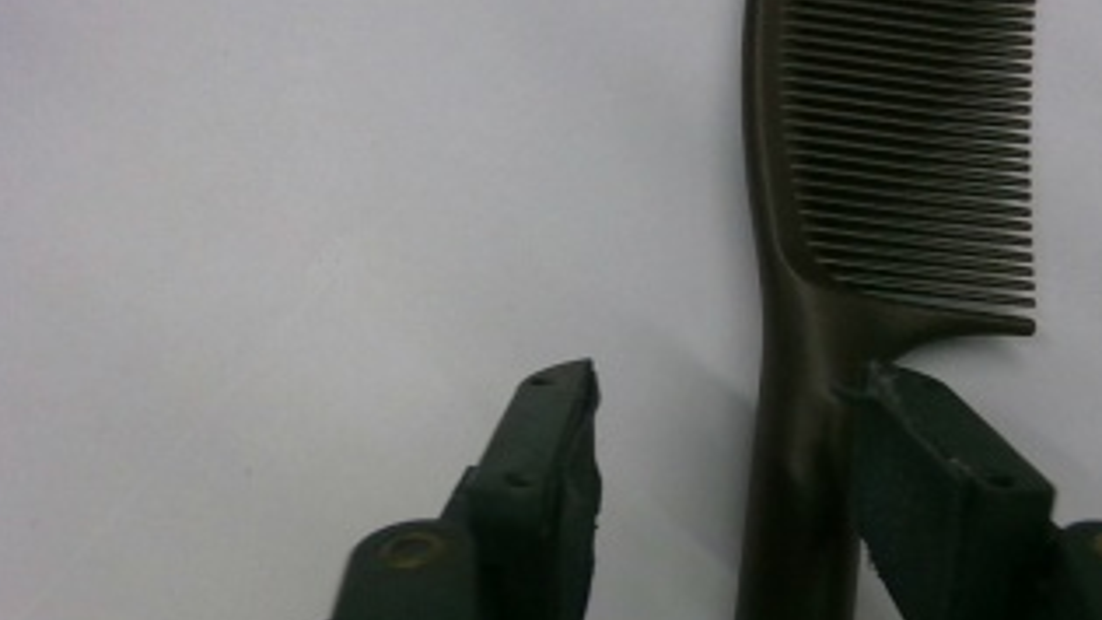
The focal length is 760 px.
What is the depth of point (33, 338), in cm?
14.4
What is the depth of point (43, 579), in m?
0.140
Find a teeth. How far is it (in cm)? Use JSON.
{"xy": [904, 50], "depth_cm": 13.1}
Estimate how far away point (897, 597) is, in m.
0.084
